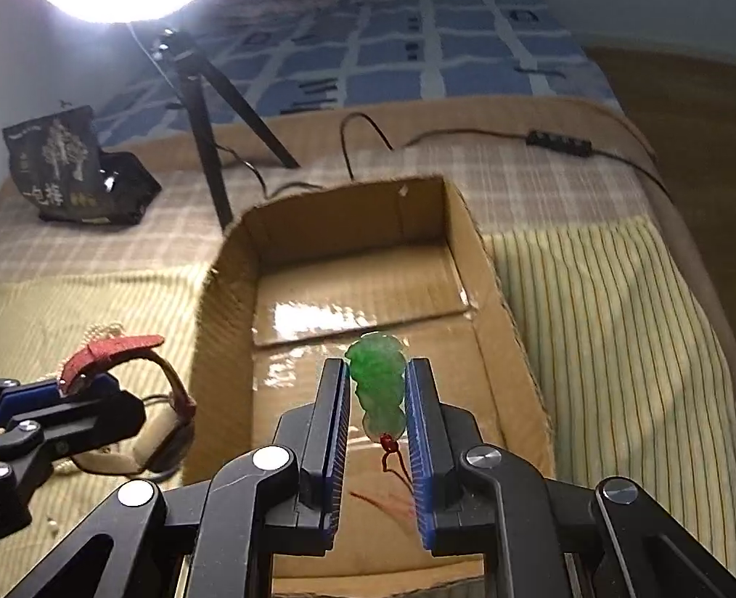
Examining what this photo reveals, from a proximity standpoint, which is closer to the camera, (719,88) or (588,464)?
(588,464)

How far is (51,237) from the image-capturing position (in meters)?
0.47

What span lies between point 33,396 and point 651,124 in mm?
1323

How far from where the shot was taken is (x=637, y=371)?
250mm

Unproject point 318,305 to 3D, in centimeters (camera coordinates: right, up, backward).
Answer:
(-3.6, -0.5, -32.5)

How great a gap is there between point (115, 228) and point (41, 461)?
16.60 inches

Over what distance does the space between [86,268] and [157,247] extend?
0.310 ft

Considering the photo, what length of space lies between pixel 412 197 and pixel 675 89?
52.35 inches

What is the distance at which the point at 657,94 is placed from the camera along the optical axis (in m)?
1.05

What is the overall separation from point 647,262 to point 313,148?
1.191ft

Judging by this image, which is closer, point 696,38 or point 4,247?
point 4,247

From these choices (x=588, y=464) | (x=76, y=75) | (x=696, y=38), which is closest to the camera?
(x=588, y=464)

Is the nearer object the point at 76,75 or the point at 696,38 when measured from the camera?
the point at 76,75

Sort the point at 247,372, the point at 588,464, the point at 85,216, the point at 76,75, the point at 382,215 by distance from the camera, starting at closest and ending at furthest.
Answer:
the point at 588,464 → the point at 247,372 → the point at 382,215 → the point at 85,216 → the point at 76,75

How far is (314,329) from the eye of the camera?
31.2 cm

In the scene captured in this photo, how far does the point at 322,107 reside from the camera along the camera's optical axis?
22.53 inches

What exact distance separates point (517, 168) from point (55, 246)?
53.9 centimetres

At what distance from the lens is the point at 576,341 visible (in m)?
0.27

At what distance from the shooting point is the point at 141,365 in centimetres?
32.6

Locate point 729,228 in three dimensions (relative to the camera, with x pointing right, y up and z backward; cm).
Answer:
(76.6, 12.7, -70.9)

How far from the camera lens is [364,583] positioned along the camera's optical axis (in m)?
0.18

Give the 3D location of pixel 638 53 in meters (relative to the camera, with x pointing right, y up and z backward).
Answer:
(0.996, 0.875, -1.232)

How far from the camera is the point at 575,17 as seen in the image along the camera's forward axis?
1.23m
